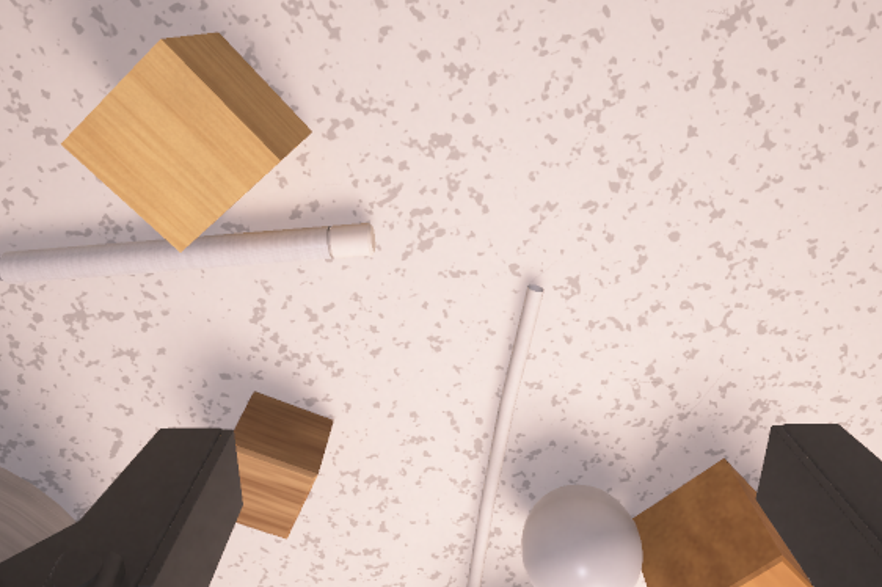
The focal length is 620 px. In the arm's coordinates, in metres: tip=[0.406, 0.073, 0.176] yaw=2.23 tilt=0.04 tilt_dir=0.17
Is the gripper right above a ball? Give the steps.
Ball: pixel (581, 550)
Going straight down, the gripper lands at: (479, 229)
Gap right in the picture ≈ 0.035 m
Gap up in the picture ≈ -0.098 m
Picture right, in the arm's axes = (cos(yaw), sin(yaw)) = (cos(2.23), sin(2.23)) = (-0.612, 0.790)
Picture up, in the arm's axes = (-sin(yaw), cos(yaw)) = (-0.790, -0.612)
Move = gap right * picture right + gap up * picture up = 0.035 * (-0.612, 0.790) + (-0.098) * (-0.790, -0.612) = (0.056, 0.088) m
New position = tip + move = (0.406, 0.073) + (0.056, 0.088) = (0.462, 0.161) m
Length of the move = sqrt(0.056^2 + 0.088^2) = 0.104 m
Lined up (within 0.02 m)? 0.104 >= 0.02, so no
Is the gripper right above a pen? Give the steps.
Pen: pixel (170, 259)
Going straight down, the gripper lands at: (479, 229)
Gap right in the picture ≈ -0.096 m
Gap up in the picture ≈ -0.008 m
Picture right, in the arm's axes = (cos(yaw), sin(yaw)) = (cos(2.23), sin(2.23)) = (-0.612, 0.790)
Picture up, in the arm's axes = (-sin(yaw), cos(yaw)) = (-0.790, -0.612)
Move = gap right * picture right + gap up * picture up = -0.096 * (-0.612, 0.790) + (-0.008) * (-0.790, -0.612) = (0.065, -0.071) m
New position = tip + move = (0.406, 0.073) + (0.065, -0.071) = (0.471, 0.002) m
Length of the move = sqrt(0.065^2 + (-0.071)^2) = 0.096 m
Lined up (within 0.02 m)? 0.096 >= 0.02, so no
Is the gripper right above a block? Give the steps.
Block: pixel (185, 135)
Going straight down, the gripper lands at: (479, 229)
Gap right in the picture ≈ -0.074 m
Gap up in the picture ≈ 0.036 m
Picture right, in the arm's axes = (cos(yaw), sin(yaw)) = (cos(2.23), sin(2.23)) = (-0.612, 0.790)
Picture up, in the arm's axes = (-sin(yaw), cos(yaw)) = (-0.790, -0.612)
Move = gap right * picture right + gap up * picture up = -0.074 * (-0.612, 0.790) + 0.036 * (-0.790, -0.612) = (0.017, -0.080) m
New position = tip + move = (0.406, 0.073) + (0.017, -0.080) = (0.423, -0.007) m
Length of the move = sqrt(0.017^2 + (-0.080)^2) = 0.082 m
Lined up (within 0.02 m)? 0.082 >= 0.02, so no
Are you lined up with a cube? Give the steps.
Cube: pixel (278, 462)
Going straight down, the gripper lands at: (479, 229)
Gap right in the picture ≈ -0.062 m
Gap up in the picture ≈ -0.069 m
Picture right, in the arm's axes = (cos(yaw), sin(yaw)) = (cos(2.23), sin(2.23)) = (-0.612, 0.790)
Picture up, in the arm's axes = (-sin(yaw), cos(yaw)) = (-0.790, -0.612)
Move = gap right * picture right + gap up * picture up = -0.062 * (-0.612, 0.790) + (-0.069) * (-0.790, -0.612) = (0.092, -0.007) m
New position = tip + move = (0.406, 0.073) + (0.092, -0.007) = (0.498, 0.066) m
Length of the move = sqrt(0.092^2 + (-0.007)^2) = 0.092 m
Lined up (within 0.02 m)? 0.092 >= 0.02, so no
